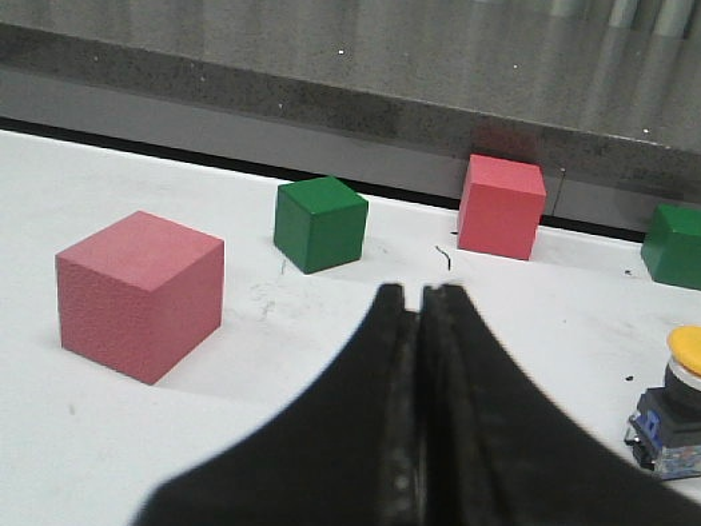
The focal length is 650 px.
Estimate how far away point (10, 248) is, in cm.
42.8
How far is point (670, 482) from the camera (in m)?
0.345
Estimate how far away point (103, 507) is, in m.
0.277
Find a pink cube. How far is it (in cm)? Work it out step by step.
Pixel: (138, 285)
Endpoints: (56, 264), (219, 324)
Apparent span = √((219 − 56)² + (324 − 264)²) = 174 px
Actual span ≈ 9.3 cm
Depth = focal length × actual span ÷ apparent span = 650 × 9.3 ÷ 174 = 34.7 cm
